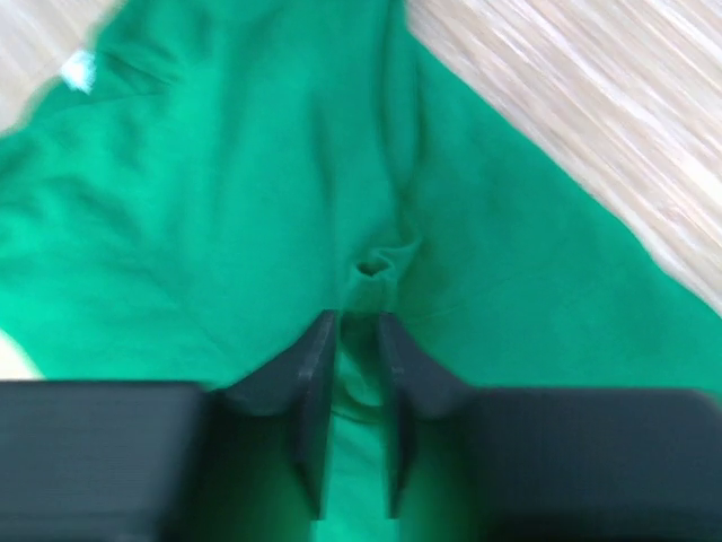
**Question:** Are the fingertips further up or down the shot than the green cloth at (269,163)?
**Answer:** In the shot, the fingertips appear further down.

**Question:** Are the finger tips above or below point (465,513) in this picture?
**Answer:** The finger tips appear above point (465,513) in the picture.

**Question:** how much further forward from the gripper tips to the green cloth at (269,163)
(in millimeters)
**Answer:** The green cloth at (269,163): 65 millimeters.

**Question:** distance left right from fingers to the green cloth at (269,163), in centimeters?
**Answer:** Estimate: 3.5 centimeters left.

